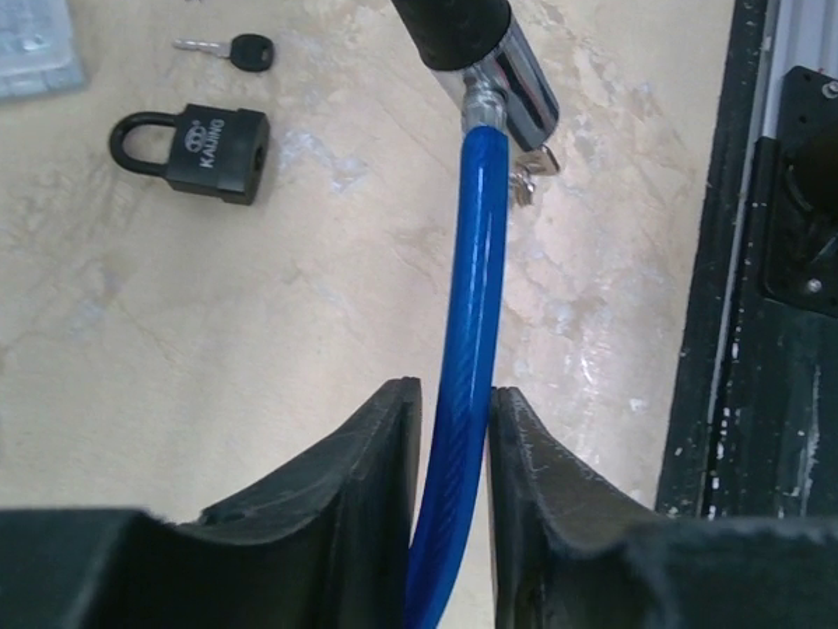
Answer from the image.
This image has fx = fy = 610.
**relative to the black padlock, is the small key down or up in the photo
[A] down
[B] up**
[B] up

**Would the robot find the black padlock narrow enough for its fingers, which open to 2.9 centimeters?
[A] Yes
[B] No**
[B] No

